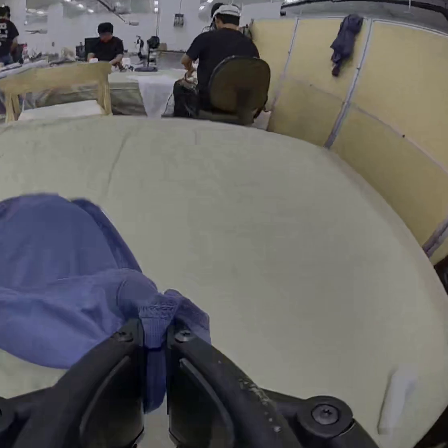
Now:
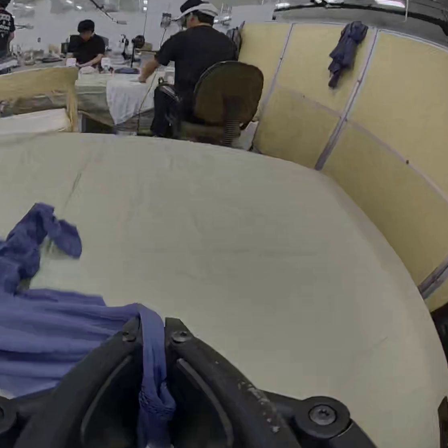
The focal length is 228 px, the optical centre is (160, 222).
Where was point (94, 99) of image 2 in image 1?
[119, 94]
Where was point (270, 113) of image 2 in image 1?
[282, 102]
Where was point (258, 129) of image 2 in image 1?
[272, 117]
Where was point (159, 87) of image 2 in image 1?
[178, 82]
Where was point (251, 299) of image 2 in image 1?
[264, 214]
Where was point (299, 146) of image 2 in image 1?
[309, 131]
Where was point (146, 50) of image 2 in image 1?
[161, 50]
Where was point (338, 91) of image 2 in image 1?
[340, 79]
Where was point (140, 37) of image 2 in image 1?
[155, 38]
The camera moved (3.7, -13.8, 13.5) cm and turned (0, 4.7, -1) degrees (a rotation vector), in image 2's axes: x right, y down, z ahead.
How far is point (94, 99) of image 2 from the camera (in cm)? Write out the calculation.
In image 1: (119, 94)
Lens distortion: too large to triangulate
Depth ≈ 149.4 cm
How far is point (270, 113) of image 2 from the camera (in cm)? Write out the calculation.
In image 1: (282, 102)
Lens distortion: too large to triangulate
Depth ≈ 178.9 cm
